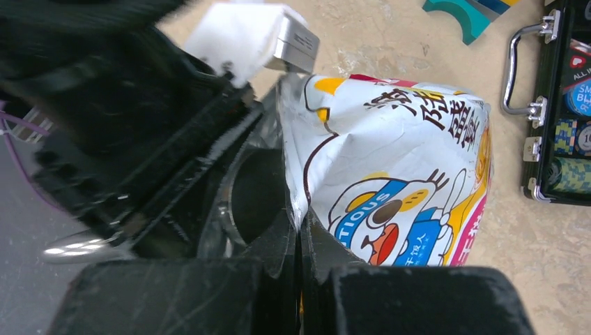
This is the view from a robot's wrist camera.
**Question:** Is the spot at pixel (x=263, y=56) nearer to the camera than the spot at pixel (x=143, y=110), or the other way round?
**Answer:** the spot at pixel (x=143, y=110)

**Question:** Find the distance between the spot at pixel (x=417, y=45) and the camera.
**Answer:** approx. 0.381 m

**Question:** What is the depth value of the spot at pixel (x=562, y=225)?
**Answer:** approx. 0.376 m

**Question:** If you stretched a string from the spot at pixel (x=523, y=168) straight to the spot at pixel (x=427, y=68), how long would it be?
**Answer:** approx. 0.174 m

